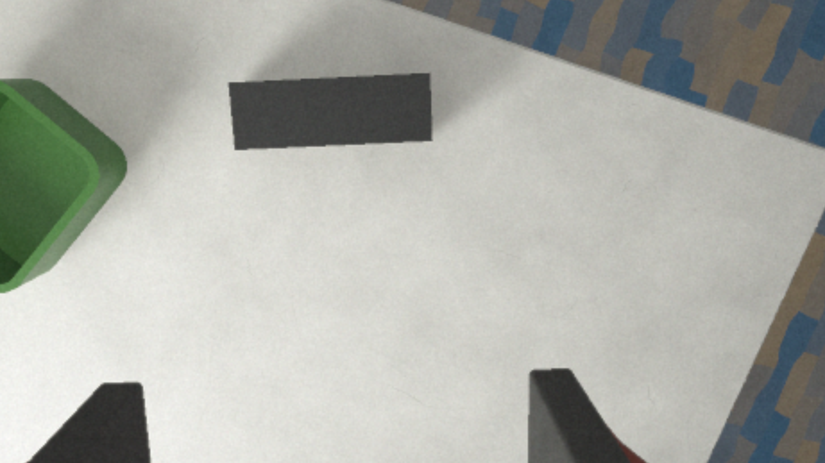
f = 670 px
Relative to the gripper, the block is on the left.
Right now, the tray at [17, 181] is 41.2 cm from the gripper tips.
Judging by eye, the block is 39.8 cm from the camera.
